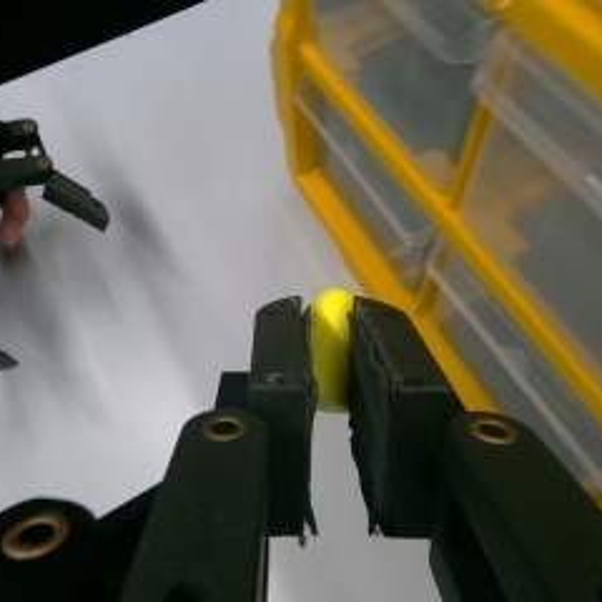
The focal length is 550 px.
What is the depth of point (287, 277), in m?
0.35
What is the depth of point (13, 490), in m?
0.30
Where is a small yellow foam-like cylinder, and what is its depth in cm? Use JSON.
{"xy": [334, 304], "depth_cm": 9.1}
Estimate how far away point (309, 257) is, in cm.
35.6
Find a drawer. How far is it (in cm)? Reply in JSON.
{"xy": [578, 224], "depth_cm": 15.9}
